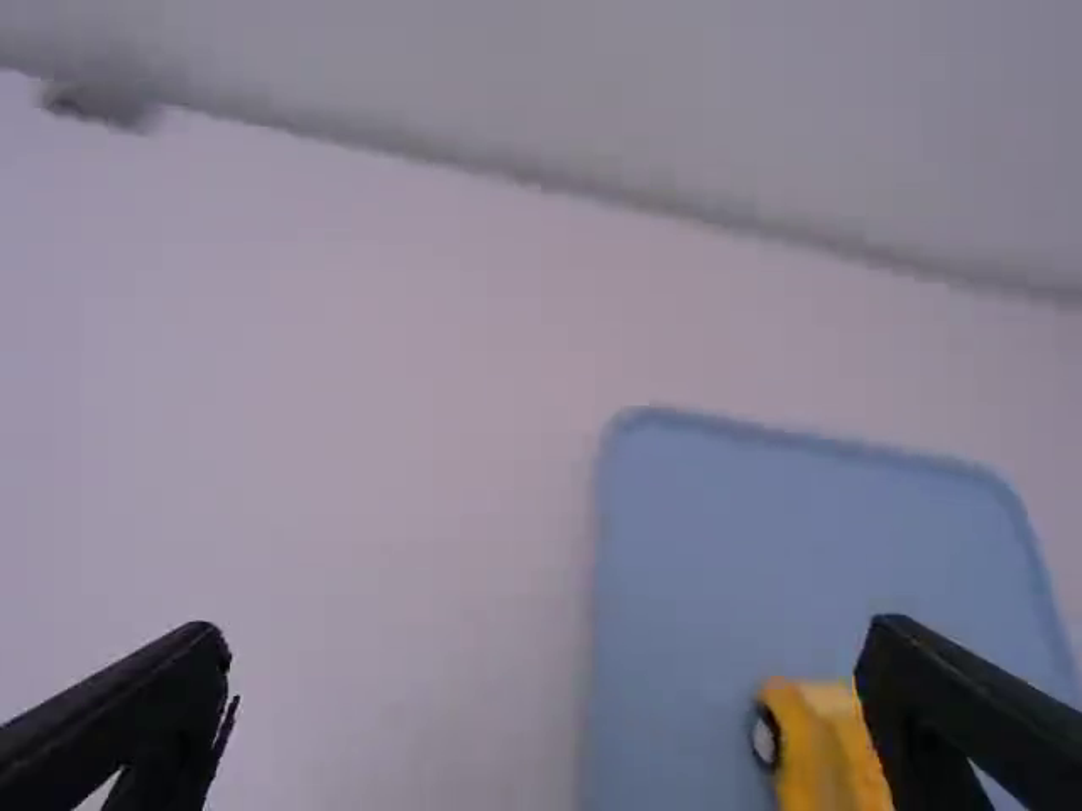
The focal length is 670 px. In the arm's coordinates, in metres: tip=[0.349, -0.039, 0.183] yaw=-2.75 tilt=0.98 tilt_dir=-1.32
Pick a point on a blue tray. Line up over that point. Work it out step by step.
Blue tray: pixel (727, 560)
Going straight down, the gripper lands at: (452, 741)
Offset right in the image ≈ 0.139 m
Offset up in the image ≈ 0.086 m
Image right, in the arm's axes = (cos(yaw), sin(yaw)) = (cos(-2.75), sin(-2.75)) = (-0.924, -0.382)
Image up, in the arm's axes = (-sin(yaw), cos(yaw)) = (0.382, -0.924)
Move = offset right · image right + offset up · image up = 0.139 · (-0.924, -0.382) + 0.086 · (0.382, -0.924) = (-0.096, -0.133) m
Goal = tip + move = (0.349, -0.039) + (-0.096, -0.133) = (0.253, -0.172) m
Length of the move = √((-0.096)² + (-0.133)²) = 0.164 m
Lined up before the move (within 0.02 m)? 0.164 ≥ 0.02, so no
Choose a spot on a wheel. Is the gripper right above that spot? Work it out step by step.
Wheel: pixel (766, 737)
Going straight down, the gripper lands at: (452, 741)
Offset right in the image ≈ 0.139 m
Offset up in the image ≈ 0.000 m
Image right, in the arm's axes = (cos(yaw), sin(yaw)) = (cos(-2.75), sin(-2.75)) = (-0.924, -0.382)
Image up, in the arm's axes = (-sin(yaw), cos(yaw)) = (0.382, -0.924)
Move = offset right · image right + offset up · image up = 0.139 · (-0.924, -0.382) + 0.000 · (0.382, -0.924) = (-0.128, -0.053) m
Goal = tip + move = (0.349, -0.039) + (-0.128, -0.053) = (0.221, -0.092) m
Length of the move = √((-0.128)² + (-0.053)²) = 0.139 m
Lined up (within 0.02 m)? 0.139 ≥ 0.02, so no
